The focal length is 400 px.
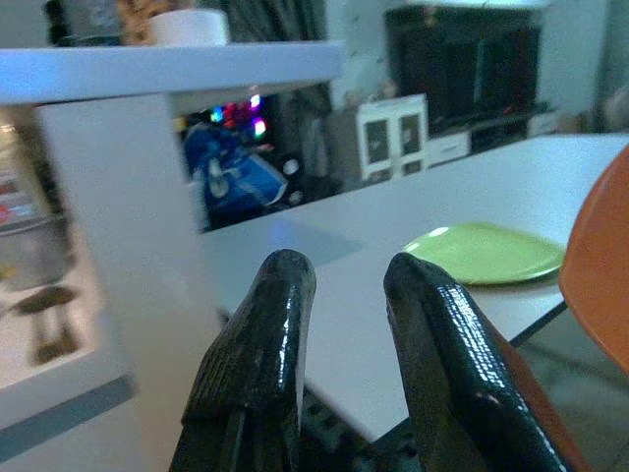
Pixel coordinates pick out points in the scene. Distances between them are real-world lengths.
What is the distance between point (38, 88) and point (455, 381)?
330 millimetres

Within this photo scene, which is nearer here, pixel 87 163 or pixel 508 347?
pixel 508 347

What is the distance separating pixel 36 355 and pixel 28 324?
0.254 feet

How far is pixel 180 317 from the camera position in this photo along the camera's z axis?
0.366 m

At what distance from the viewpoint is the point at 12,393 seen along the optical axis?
0.297 meters

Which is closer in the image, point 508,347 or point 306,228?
point 508,347

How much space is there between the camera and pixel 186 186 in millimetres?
347

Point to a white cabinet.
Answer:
(393, 133)

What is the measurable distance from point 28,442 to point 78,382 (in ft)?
0.213

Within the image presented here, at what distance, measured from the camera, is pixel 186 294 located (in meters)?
0.364

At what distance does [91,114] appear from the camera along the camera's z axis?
0.975 ft

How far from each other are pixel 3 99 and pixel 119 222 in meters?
0.110

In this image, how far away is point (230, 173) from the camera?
1006 mm

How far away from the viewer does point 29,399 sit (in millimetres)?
305

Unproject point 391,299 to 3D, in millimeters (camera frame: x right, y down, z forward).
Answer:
(18, 16, 100)

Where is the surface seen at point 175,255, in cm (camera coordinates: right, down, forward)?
(-12.6, 1.7, 35.1)

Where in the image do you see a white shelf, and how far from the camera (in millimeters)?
(178,69), 332 millimeters

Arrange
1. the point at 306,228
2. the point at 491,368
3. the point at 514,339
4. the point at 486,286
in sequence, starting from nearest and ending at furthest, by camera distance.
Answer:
the point at 491,368 → the point at 514,339 → the point at 486,286 → the point at 306,228

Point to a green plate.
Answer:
(486, 254)

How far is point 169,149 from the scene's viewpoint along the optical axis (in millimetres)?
334
